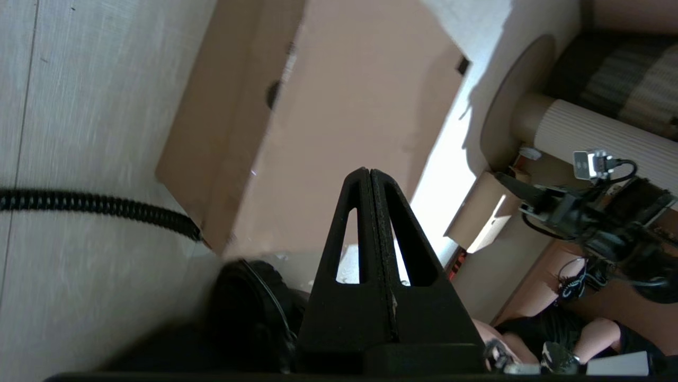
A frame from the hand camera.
Operator: Report the depth value at the point at (544, 149).
(a) 38 cm (b) 77 cm
Robot: b
